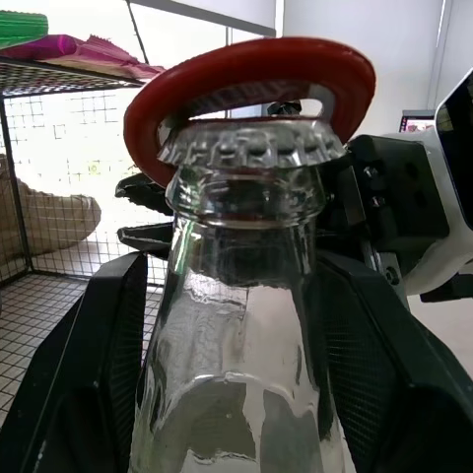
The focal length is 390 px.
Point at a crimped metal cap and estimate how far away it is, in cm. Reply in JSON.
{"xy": [280, 150], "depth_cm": 6.9}
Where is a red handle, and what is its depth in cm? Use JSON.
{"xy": [262, 71], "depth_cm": 5.8}
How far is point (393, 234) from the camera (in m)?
0.128
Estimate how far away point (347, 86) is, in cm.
6.2
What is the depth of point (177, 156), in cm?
7.3
